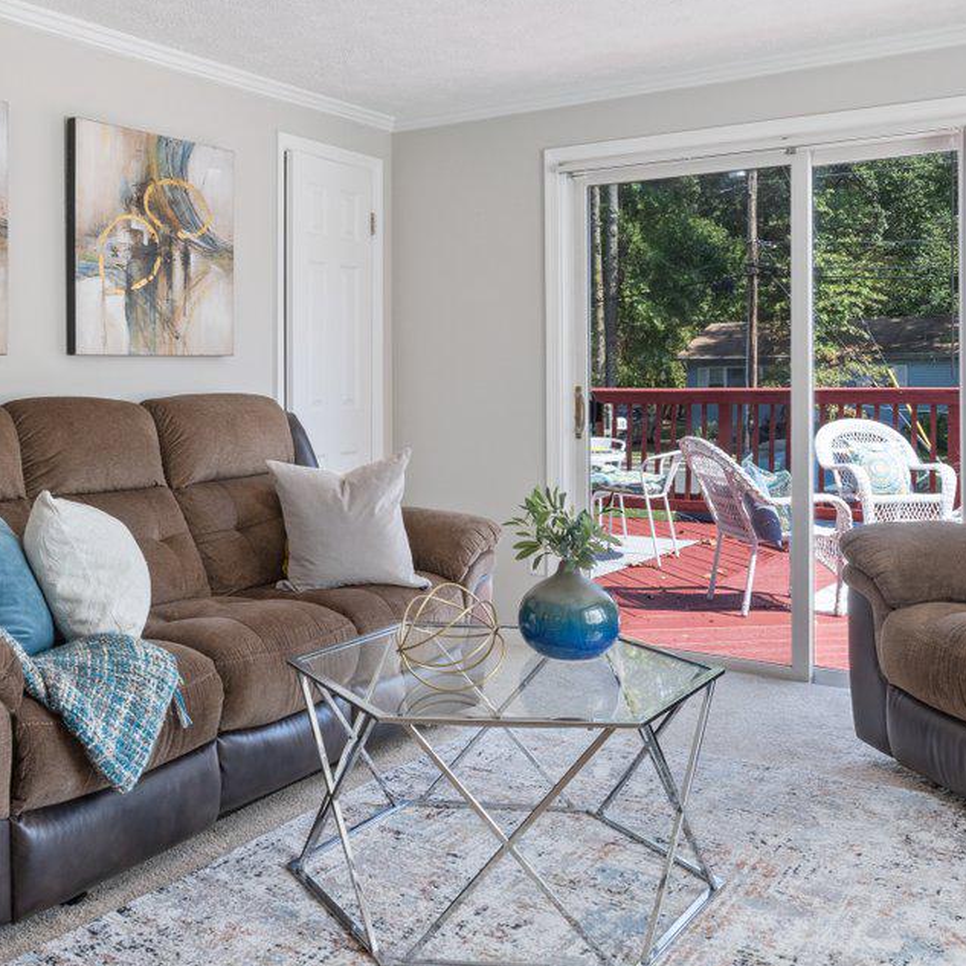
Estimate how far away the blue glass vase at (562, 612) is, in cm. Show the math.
Edge pixels: (517, 617), (620, 617)
Real span ≈ 22.7 cm
Span in the image = 620 − 517 = 103 px
Focal length ≈ 1200 px
Distance = focal length × real span ÷ span in the image = 1200 × 22.7 ÷ 103 = 264.5 cm
